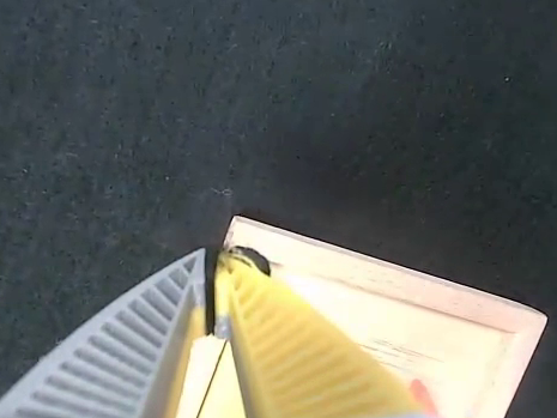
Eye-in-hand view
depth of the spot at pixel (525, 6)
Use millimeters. It's 177mm away.
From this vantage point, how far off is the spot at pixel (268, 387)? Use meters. About 0.093m from the camera.
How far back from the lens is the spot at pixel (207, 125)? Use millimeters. Looks like 164mm.
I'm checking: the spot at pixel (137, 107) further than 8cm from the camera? Yes.
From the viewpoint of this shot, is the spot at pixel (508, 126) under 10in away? Yes.
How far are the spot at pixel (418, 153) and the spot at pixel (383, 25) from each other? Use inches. approx 1.7in
